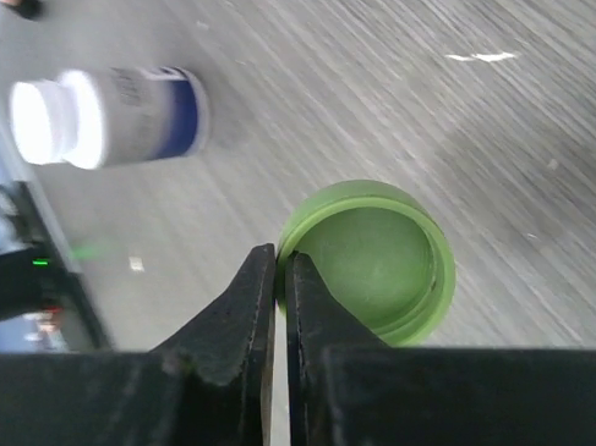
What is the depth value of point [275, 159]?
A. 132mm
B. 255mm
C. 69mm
B. 255mm
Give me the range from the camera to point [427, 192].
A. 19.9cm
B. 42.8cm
A. 19.9cm
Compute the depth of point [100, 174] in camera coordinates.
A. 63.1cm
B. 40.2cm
B. 40.2cm
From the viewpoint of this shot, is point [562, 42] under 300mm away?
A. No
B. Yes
B. Yes
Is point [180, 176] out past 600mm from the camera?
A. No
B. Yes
A. No
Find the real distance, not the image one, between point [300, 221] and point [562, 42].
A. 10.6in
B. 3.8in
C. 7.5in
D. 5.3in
B. 3.8in
